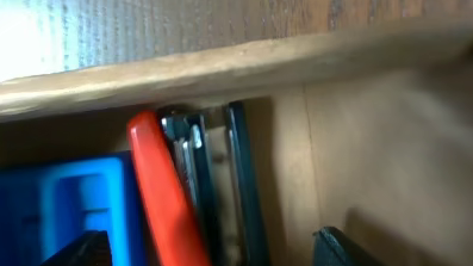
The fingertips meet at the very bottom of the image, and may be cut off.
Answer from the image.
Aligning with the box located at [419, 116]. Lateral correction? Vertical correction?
Slide 83 mm to the right and 8 mm up.
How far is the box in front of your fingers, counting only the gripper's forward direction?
66 mm forward.
